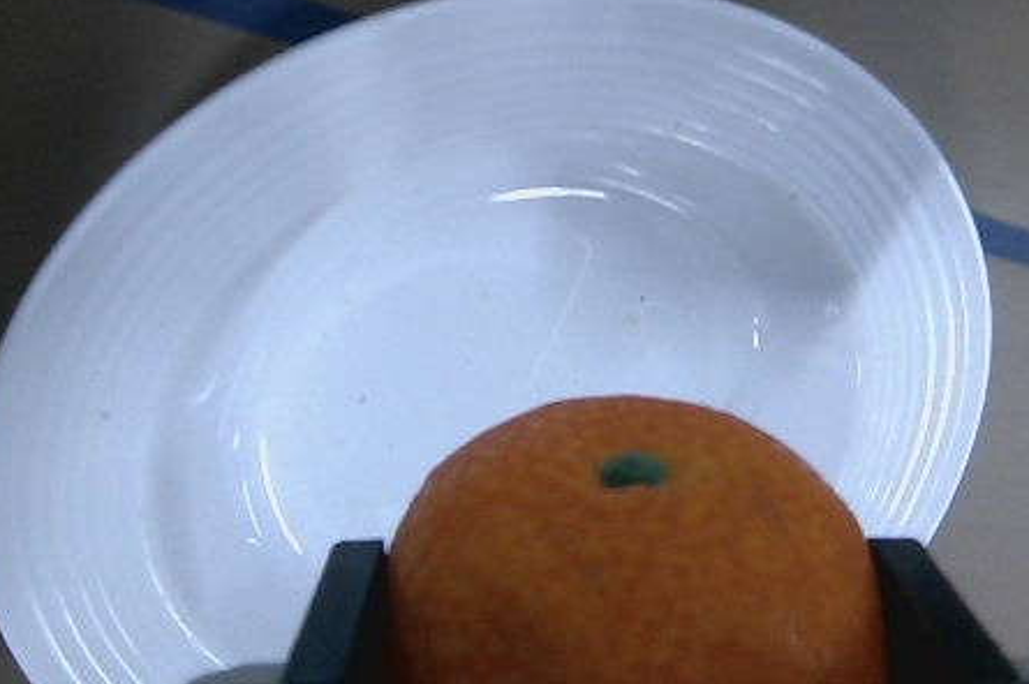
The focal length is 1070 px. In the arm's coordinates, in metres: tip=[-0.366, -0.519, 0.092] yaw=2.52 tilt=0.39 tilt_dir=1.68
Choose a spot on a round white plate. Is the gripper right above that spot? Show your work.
Round white plate: pixel (479, 204)
Going straight down, the gripper lands at: (481, 304)
Gap right in the picture ≈ 0.000 m
Gap up in the picture ≈ 0.028 m
Picture right, in the arm's axes = (cos(yaw), sin(yaw)) = (cos(2.52), sin(2.52)) = (-0.813, 0.582)
Picture up, in the arm's axes = (-sin(yaw), cos(yaw)) = (-0.582, -0.813)
Move = gap right × picture right + gap up × picture up = 0.000 × (-0.813, 0.582) + 0.028 × (-0.582, -0.813) = (-0.016, -0.023) m
New position = tip + move = (-0.366, -0.519) + (-0.016, -0.023) = (-0.382, -0.542) m
Length of the move = √((-0.016)² + (-0.023)²) = 0.028 m
Lined up (within 0.02 m)? 0.028 ≥ 0.02, so no
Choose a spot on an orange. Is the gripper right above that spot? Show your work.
Orange: pixel (630, 578)
Going straight down, the gripper lands at: (481, 304)
Gap right in the picture ≈ -0.005 m (as if seen from straight overhead; perspective puts the point's pixel right of the landing spot)
Gap up in the picture ≈ 0.021 m (as if seen from straight overhead; perspective puts the point's pixel below the landing spot)
Picture right, in the arm's axes = (cos(yaw), sin(yaw)) = (cos(2.52), sin(2.52)) = (-0.813, 0.582)
Picture up, in the arm's axes = (-sin(yaw), cos(yaw)) = (-0.582, -0.813)
Move = gap right × picture right + gap up × picture up = -0.005 × (-0.813, 0.582) + 0.021 × (-0.582, -0.813) = (-0.008, -0.020) m
New position = tip + move = (-0.366, -0.519) + (-0.008, -0.020) = (-0.374, -0.539) m
Length of the move = √((-0.008)² + (-0.020)²) = 0.022 m
Lined up (within 0.02 m)? 0.022 ≥ 0.02, so no
